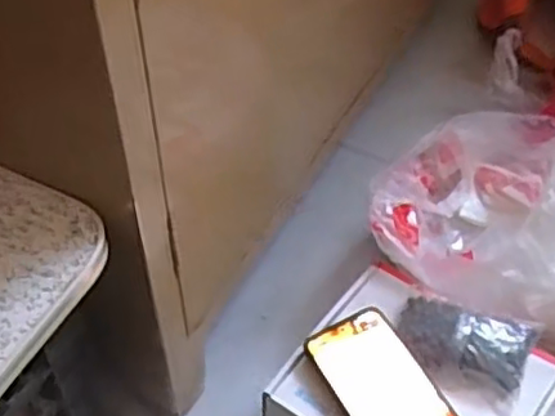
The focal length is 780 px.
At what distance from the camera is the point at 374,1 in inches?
39.87

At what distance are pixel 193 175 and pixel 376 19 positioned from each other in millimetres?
358

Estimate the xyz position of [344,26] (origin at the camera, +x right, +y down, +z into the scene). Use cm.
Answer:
(8.4, -22.8, 99.7)

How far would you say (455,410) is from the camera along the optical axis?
0.655m

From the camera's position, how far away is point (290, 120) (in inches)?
39.01

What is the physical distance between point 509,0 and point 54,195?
756 mm

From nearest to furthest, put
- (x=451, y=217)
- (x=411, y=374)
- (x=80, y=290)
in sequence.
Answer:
(x=80, y=290) < (x=411, y=374) < (x=451, y=217)

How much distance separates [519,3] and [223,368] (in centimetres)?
62.9

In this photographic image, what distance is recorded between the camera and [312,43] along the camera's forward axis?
0.991 m

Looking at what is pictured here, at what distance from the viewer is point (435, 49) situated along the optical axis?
3.677ft

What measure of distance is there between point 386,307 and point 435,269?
0.183 feet

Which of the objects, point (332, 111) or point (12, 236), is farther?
point (332, 111)

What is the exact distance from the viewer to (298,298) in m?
0.841

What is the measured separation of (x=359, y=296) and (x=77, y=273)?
33.2cm

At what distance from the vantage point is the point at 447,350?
67.5 cm

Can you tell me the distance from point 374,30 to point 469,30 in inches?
6.90

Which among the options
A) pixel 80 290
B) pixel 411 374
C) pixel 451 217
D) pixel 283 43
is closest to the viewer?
pixel 80 290

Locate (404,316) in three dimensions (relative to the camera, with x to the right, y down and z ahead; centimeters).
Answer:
(11.4, 9.7, 70.3)

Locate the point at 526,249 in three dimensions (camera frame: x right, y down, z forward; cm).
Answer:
(22.2, 3.7, 70.9)

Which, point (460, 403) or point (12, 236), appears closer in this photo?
point (12, 236)

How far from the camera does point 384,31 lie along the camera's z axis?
3.387ft

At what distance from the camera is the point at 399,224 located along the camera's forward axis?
74.7 centimetres

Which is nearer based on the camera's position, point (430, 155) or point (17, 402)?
point (17, 402)
